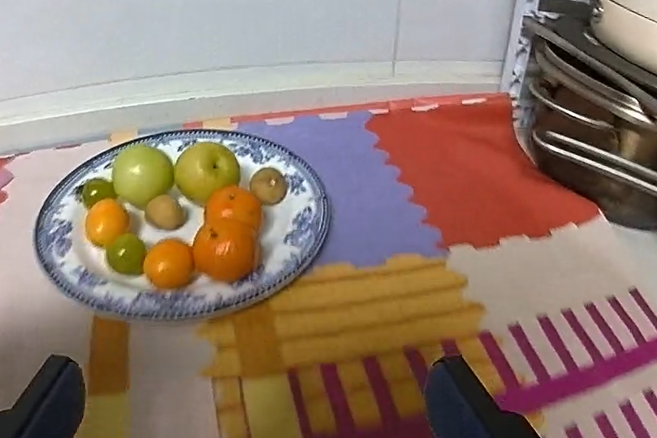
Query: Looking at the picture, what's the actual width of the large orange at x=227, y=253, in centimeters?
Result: About 4.1 cm.
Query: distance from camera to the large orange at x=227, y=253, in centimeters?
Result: About 30.0 cm.
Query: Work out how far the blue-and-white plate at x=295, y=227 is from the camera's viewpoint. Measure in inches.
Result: About 13.9 in.
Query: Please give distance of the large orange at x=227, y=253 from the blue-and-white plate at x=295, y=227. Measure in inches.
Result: About 2.7 in.
